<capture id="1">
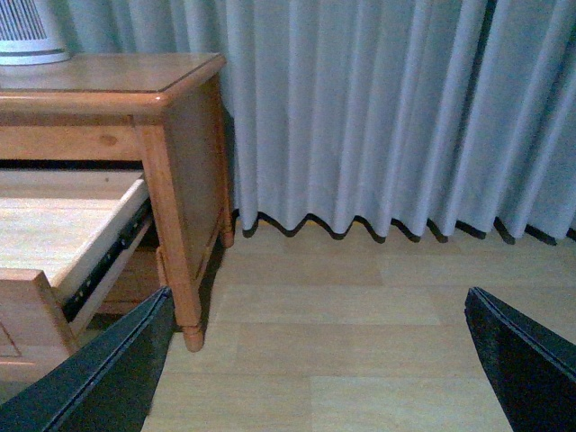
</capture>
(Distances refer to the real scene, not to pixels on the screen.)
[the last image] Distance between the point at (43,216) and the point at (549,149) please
Close to 106.6 centimetres.
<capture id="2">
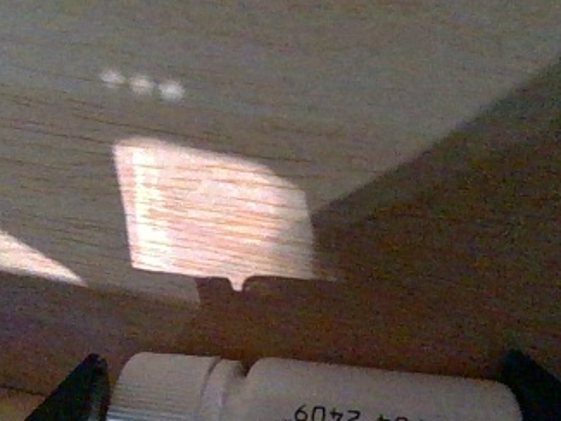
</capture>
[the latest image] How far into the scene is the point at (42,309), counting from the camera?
The point at (42,309) sits about 12.0 centimetres away.
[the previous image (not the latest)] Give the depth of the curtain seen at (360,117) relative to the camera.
That's 88.5 centimetres.
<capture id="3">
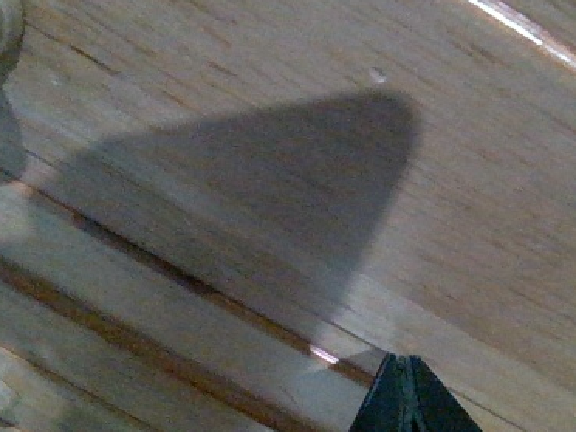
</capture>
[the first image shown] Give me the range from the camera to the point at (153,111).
The point at (153,111) sits about 45.1 centimetres away.
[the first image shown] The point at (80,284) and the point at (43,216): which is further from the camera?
the point at (43,216)
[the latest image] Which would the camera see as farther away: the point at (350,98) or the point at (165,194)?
The point at (165,194).
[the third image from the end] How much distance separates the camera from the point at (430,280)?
Estimated at 91.8 centimetres.
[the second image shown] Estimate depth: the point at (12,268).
Depth: 11.6 centimetres.
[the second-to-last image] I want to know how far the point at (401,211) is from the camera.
About 9.2 centimetres.
